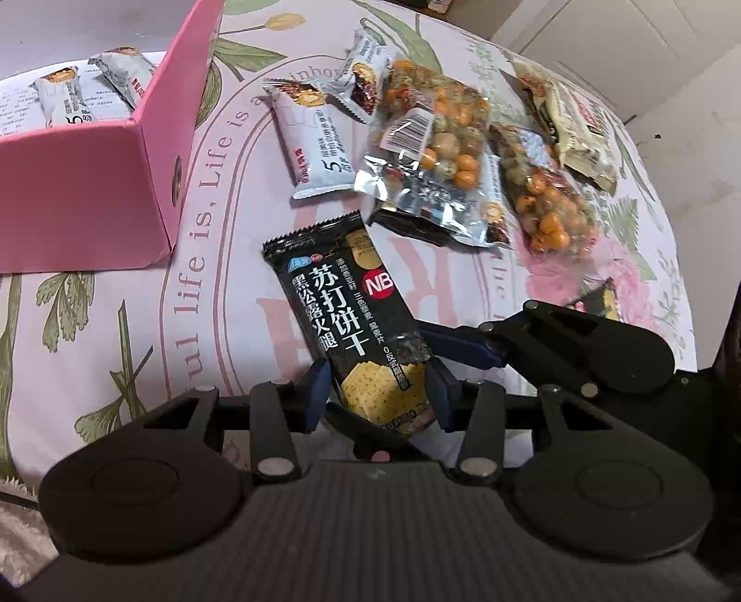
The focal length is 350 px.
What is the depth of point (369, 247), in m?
0.189
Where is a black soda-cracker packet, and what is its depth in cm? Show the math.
Position in the image: (352, 320)
Endpoints: (308, 226), (411, 432)
Size in pixels = √((411 − 308)² + (432 − 226)²) = 230 px
Physical size ≈ 12.1 cm
Depth = focal length × physical size / size in pixels = 350 × 12.1 / 230 = 18.4 cm
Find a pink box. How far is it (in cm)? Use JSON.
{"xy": [116, 185], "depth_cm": 9.1}
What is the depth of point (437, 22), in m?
0.370
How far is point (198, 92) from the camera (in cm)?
17.1
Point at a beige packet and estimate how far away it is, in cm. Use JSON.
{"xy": [579, 125], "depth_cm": 32.2}
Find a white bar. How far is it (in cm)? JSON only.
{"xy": [317, 148], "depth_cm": 19.7}
